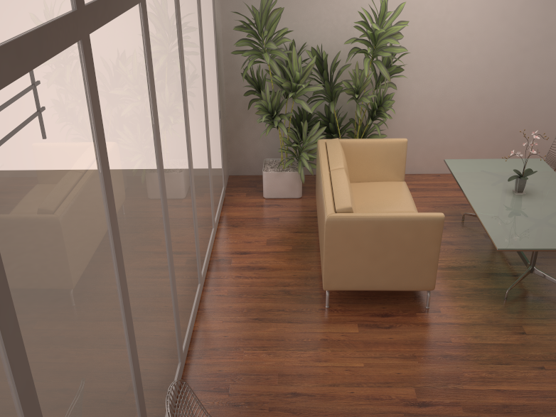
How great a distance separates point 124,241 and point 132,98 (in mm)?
696

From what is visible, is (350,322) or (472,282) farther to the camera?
(472,282)

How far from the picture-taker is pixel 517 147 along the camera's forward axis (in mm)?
7358

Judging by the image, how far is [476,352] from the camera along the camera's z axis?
4.42 metres

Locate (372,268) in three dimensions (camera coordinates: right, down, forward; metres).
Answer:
(0.71, 0.46, 4.78)

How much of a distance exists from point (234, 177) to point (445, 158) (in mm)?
2458

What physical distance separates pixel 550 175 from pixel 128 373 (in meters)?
4.54

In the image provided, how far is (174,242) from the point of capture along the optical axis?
4001 mm

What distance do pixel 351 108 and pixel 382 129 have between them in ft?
1.42

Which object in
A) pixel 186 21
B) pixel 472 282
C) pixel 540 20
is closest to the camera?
pixel 186 21

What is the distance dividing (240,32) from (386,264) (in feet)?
11.0

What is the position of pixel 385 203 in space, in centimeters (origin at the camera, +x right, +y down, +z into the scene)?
(97, -4, 573)

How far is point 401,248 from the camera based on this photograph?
4.71 meters

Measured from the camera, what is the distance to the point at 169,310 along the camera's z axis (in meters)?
3.81

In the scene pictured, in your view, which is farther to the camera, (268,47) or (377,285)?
(268,47)

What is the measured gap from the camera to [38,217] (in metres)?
1.85

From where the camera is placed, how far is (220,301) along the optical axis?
5043 millimetres

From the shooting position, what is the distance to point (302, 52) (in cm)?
677

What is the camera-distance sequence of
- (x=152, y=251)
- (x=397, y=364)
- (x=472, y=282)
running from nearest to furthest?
(x=152, y=251) → (x=397, y=364) → (x=472, y=282)

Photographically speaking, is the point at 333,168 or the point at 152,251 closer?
the point at 152,251

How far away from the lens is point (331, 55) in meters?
6.97

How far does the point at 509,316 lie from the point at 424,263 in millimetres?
783

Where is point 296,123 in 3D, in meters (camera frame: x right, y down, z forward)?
(0.20, -0.91, 6.89)
